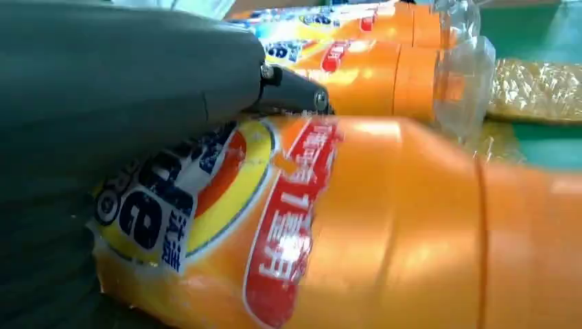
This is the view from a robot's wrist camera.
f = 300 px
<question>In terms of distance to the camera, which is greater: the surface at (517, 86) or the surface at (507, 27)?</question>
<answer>The surface at (507, 27)</answer>
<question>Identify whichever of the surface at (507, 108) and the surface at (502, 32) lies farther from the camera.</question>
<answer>The surface at (502, 32)</answer>
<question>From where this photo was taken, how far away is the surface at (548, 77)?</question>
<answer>264 millimeters</answer>
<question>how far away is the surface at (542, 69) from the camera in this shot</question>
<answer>277 millimeters</answer>
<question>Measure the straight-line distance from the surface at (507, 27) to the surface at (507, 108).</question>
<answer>277 millimeters</answer>
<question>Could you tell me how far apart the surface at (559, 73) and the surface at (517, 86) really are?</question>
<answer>49 millimeters</answer>
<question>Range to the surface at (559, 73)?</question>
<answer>268 millimeters</answer>
